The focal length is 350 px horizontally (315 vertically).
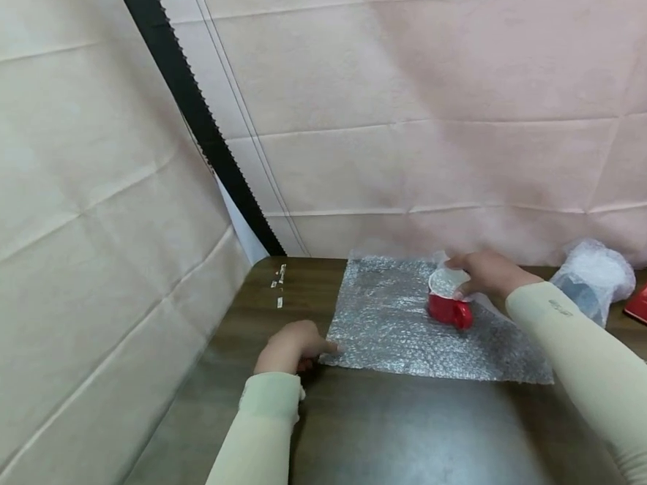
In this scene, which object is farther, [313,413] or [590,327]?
[313,413]

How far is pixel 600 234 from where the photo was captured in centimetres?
60.5

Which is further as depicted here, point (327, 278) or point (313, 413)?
point (327, 278)

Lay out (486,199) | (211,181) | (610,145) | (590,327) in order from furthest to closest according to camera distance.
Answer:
(211,181)
(486,199)
(610,145)
(590,327)

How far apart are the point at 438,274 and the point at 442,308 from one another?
0.257 feet

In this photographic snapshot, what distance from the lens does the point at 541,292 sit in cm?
40.9

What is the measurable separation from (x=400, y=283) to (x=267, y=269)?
32.5cm

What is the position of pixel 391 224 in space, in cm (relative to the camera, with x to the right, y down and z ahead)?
(14.3, -4.2, 72.1)

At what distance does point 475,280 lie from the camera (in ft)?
1.736

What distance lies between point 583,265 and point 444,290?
260 millimetres

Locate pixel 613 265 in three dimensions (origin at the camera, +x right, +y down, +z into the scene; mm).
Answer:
(520, 45, 550)

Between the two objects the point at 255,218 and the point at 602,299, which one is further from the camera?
the point at 255,218

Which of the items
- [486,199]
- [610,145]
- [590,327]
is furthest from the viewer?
[486,199]

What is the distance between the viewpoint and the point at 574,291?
57.8cm

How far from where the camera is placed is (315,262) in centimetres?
85.9

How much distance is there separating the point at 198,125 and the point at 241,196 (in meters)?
0.165

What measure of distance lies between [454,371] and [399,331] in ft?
0.430

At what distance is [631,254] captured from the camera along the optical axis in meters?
0.614

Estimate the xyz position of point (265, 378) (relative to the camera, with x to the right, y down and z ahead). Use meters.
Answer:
(-0.076, 0.202, 0.481)

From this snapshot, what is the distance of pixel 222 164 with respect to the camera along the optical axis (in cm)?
68.4

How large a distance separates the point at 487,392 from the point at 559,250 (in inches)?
14.99

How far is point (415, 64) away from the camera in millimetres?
503

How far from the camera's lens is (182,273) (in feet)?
2.274
